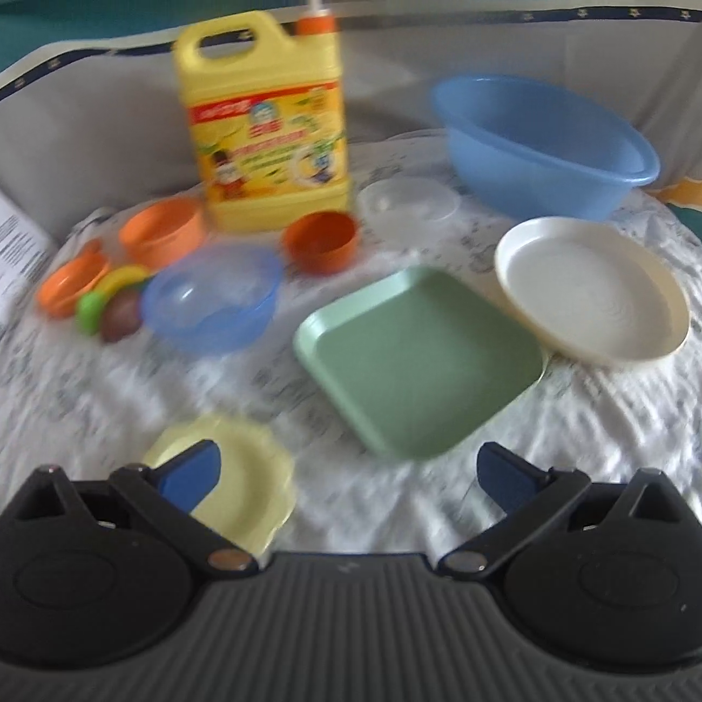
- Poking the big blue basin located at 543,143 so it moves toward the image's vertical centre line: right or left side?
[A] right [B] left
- A
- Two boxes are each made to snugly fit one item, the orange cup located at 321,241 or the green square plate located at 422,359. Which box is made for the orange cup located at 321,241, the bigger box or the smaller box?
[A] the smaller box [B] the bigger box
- A
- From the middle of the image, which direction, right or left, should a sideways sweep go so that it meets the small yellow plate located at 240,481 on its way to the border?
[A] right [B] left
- B
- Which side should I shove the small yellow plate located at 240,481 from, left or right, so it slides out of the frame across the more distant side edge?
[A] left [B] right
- A
